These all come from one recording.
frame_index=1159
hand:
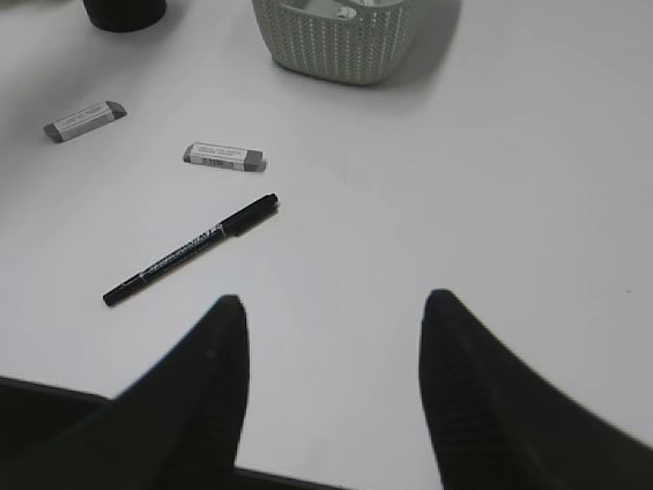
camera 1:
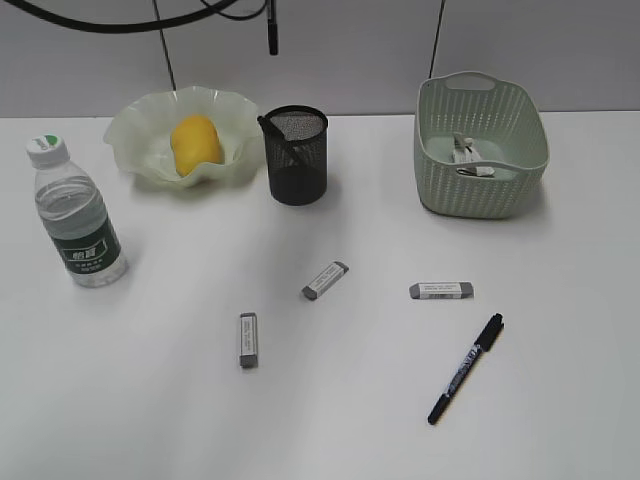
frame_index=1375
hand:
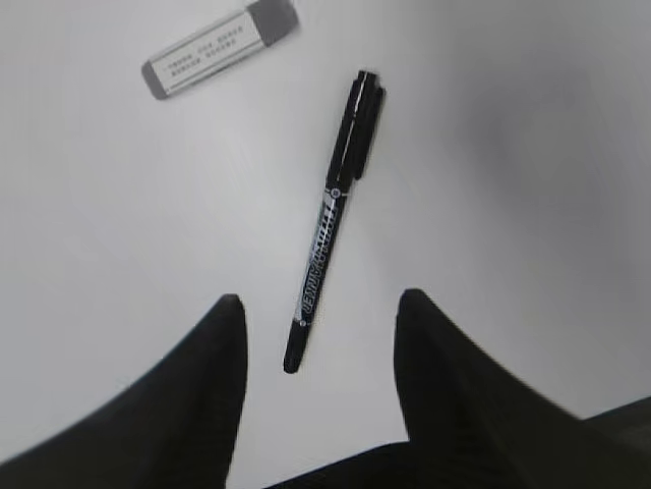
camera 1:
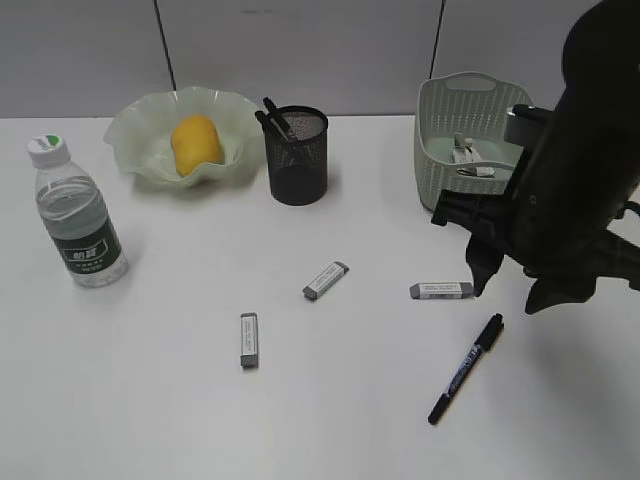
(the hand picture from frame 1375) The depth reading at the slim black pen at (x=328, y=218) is 21.1 cm.
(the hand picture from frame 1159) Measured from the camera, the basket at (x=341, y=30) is 45.1 cm away.
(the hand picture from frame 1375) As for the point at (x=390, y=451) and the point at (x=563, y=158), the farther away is the point at (x=390, y=451).
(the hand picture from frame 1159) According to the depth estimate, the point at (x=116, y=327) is 37.1 cm from the camera.
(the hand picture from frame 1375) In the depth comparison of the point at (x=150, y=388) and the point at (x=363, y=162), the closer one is the point at (x=150, y=388).
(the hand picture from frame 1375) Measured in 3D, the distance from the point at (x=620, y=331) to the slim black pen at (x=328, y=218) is 14.3 cm.
